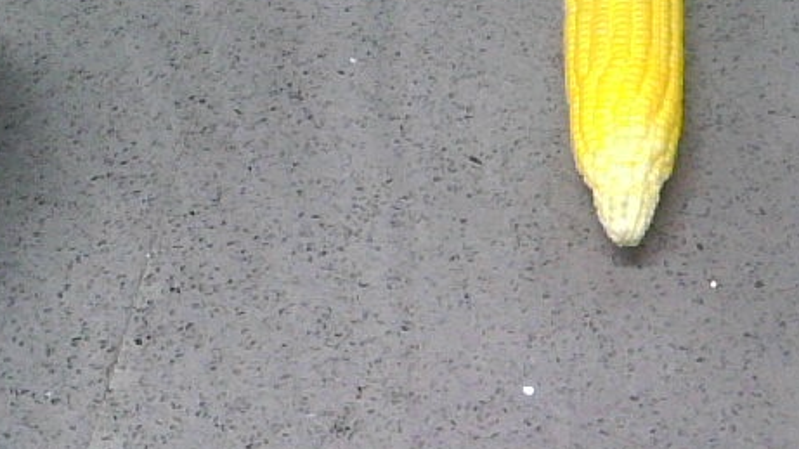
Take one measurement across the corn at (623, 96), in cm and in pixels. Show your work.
Physical span: about 4.4 cm
Endpoints: (567, 96), (682, 96)
Apparent span = 682 - 567 = 115 px
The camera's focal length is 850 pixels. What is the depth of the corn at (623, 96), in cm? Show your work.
Depth = focal length * physical span / apparent span = 850 * 4.4 / 115 = 32.5 cm
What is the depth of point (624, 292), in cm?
32.9
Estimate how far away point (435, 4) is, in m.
0.413
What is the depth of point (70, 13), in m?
0.402
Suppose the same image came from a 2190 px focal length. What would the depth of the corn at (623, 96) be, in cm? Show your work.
Depth = focal length * physical span / apparent span = 2190 * 4.4 / 115 = 83.8 cm
